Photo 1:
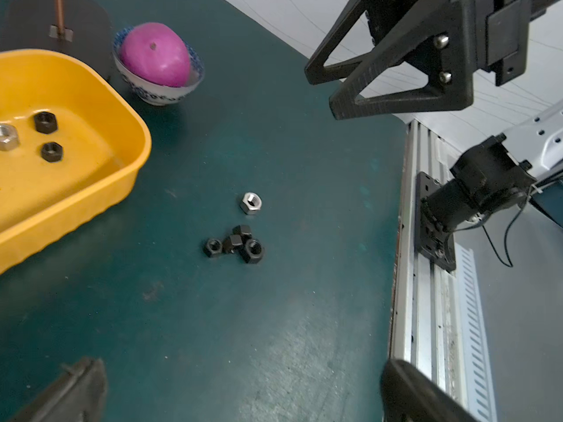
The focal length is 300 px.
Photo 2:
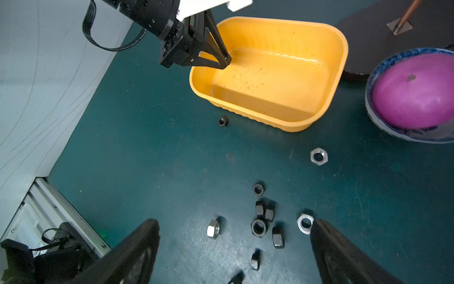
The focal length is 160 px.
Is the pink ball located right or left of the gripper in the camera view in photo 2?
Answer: right
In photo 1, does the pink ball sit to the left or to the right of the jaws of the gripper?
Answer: left
